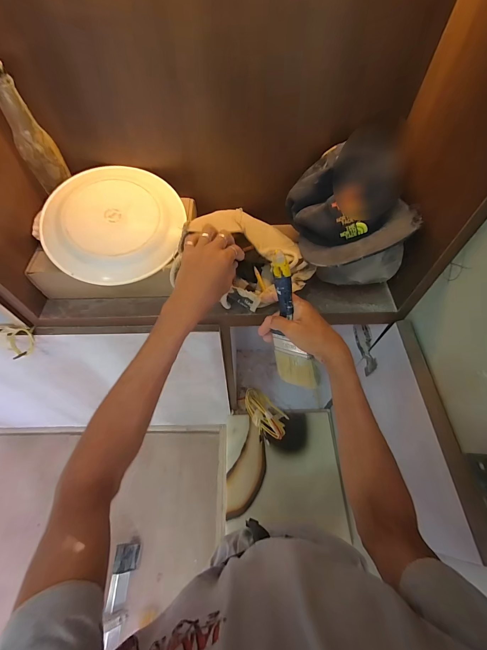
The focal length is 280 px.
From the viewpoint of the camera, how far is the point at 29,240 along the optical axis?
18.84 inches

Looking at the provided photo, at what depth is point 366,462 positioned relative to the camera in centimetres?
36.1

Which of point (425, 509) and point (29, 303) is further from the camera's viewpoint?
point (29, 303)

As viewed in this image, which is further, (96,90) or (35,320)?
(35,320)

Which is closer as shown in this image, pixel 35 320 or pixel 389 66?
pixel 389 66

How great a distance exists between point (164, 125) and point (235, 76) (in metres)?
0.140

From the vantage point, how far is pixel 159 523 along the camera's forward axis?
0.944 m

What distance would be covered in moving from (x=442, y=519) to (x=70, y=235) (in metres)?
0.696

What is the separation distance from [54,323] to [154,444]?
0.682 meters

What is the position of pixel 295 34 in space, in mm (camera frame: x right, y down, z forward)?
(78, -432, 417)

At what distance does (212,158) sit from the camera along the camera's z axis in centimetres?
53.1

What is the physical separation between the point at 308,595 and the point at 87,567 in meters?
0.201

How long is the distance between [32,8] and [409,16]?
1.624 feet

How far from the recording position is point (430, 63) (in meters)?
0.407

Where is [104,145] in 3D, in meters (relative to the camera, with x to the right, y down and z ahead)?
(-0.244, -0.315, 0.493)

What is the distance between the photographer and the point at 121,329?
518mm

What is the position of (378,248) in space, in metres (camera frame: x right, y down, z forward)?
(0.193, -0.109, 0.399)

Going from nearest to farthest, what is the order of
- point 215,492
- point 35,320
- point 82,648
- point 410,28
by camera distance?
point 82,648
point 410,28
point 35,320
point 215,492

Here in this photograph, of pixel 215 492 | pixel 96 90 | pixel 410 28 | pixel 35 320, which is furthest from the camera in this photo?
pixel 215 492

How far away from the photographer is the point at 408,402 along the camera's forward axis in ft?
1.559

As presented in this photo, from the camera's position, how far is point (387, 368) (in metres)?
0.540

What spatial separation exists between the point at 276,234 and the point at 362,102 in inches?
9.47

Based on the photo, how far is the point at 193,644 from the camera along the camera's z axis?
21.6 centimetres
